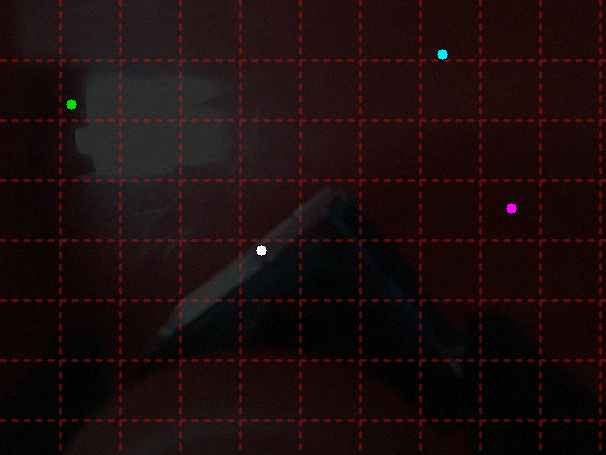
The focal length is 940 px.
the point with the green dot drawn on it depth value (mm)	190
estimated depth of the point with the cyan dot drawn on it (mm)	191
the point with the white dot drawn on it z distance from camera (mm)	136
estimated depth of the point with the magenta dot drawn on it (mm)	195
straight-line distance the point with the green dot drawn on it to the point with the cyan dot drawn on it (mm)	76
